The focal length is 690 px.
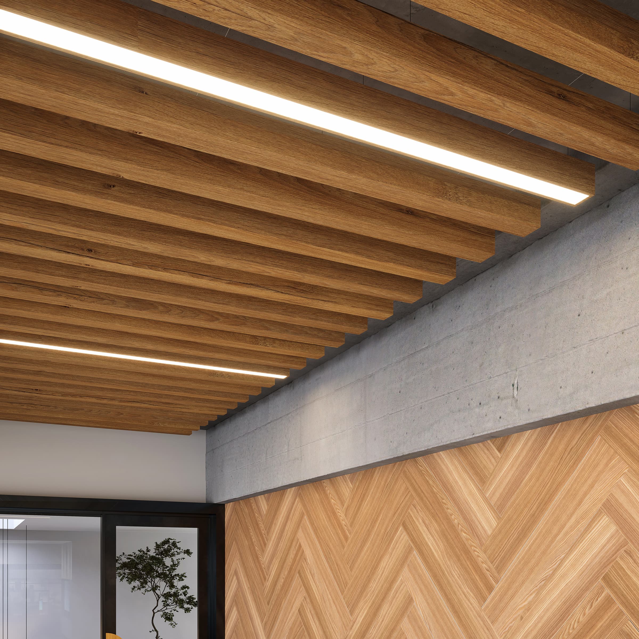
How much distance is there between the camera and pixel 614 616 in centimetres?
299

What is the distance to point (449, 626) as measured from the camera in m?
3.96

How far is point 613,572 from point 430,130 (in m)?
2.08

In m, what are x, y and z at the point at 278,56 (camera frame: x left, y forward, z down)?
(0.13, 2.28, -0.87)

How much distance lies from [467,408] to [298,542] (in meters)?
2.70

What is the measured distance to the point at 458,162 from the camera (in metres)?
2.63

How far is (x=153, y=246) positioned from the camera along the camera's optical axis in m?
3.35

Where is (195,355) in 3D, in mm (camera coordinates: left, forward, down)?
(904, 5008, 265)

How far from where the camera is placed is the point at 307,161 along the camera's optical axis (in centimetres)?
267

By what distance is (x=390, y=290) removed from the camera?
3.95m

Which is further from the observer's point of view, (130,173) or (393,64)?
(130,173)

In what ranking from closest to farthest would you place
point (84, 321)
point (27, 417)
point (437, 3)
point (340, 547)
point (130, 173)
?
point (437, 3) < point (130, 173) < point (84, 321) < point (340, 547) < point (27, 417)

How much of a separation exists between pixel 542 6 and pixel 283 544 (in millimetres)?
5263

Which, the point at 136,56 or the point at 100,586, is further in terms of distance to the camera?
the point at 100,586

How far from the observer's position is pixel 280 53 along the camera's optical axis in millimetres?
2598

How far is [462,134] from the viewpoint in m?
2.57

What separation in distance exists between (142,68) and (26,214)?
4.15 feet

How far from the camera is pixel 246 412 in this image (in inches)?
276

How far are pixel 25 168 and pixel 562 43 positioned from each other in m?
2.06

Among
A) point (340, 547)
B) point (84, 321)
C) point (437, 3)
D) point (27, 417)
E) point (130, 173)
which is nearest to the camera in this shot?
point (437, 3)

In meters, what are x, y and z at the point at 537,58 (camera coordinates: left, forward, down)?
(-0.80, 2.53, -0.96)

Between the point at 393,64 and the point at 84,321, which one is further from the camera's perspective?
the point at 84,321

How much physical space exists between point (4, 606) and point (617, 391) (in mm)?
6228
